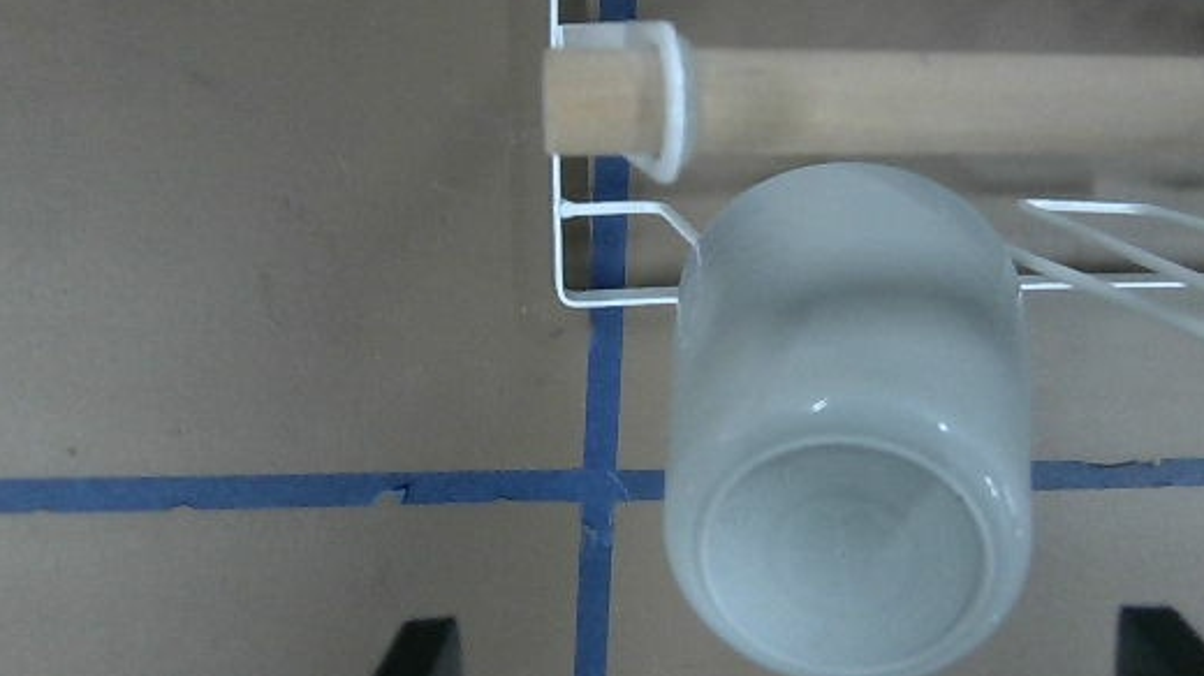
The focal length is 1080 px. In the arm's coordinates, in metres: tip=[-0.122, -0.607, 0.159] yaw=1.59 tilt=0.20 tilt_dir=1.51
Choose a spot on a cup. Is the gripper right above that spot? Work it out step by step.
Cup: at (848, 473)
Where the gripper would land: (766, 609)
Offset right in the image ≈ 0.011 m
Offset up in the image ≈ 0.024 m
Image right, in the arm's axes = (cos(yaw), sin(yaw)) = (cos(1.59), sin(1.59)) = (-0.019, 1.000)
Image up, in the arm's axes = (-sin(yaw), cos(yaw)) = (-1.000, -0.019)
Move = offset right * image right + offset up * image up = 0.011 * (-0.019, 1.000) + 0.024 * (-1.000, -0.019) = (-0.024, 0.011) m
Target = tip + move = (-0.122, -0.607) + (-0.024, 0.011) = (-0.146, -0.596) m
Distance to move = sqrt((-0.024)^2 + 0.011^2) = 0.026 m
Lined up (within 0.02 m)? 0.026 >= 0.02, so no
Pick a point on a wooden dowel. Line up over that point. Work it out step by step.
Wooden dowel: at (767, 103)
Where the gripper would land: (766, 609)
Offset right in the image ≈ -0.006 m
Offset up in the image ≈ 0.078 m
Image right, in the arm's axes = (cos(yaw), sin(yaw)) = (cos(1.59), sin(1.59)) = (-0.019, 1.000)
Image up, in the arm's axes = (-sin(yaw), cos(yaw)) = (-1.000, -0.019)
Move = offset right * image right + offset up * image up = -0.006 * (-0.019, 1.000) + 0.078 * (-1.000, -0.019) = (-0.078, -0.007) m
Target = tip + move = (-0.122, -0.607) + (-0.078, -0.007) = (-0.200, -0.614) m
Distance to move = sqrt((-0.078)^2 + (-0.007)^2) = 0.078 m
Already lined up (within 0.02 m)? 0.078 >= 0.02, so no
